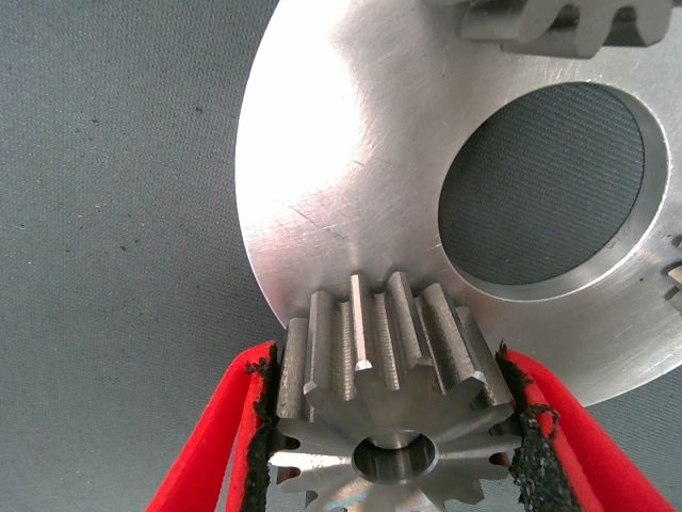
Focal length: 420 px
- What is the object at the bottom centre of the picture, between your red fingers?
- It is a toothed gear with a round hole through its middle.
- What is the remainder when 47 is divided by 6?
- The remainder is 5.
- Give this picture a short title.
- Gripping a Gear Beside a Round Plate
- What is the distance between the pale brushed-silver round metal plate at (352, 204) and the bright silver-white toothed metal gear at (394, 412), measured point to point in mm?
- approx. 44 millimeters
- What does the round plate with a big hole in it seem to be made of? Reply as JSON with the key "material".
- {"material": "metal"}
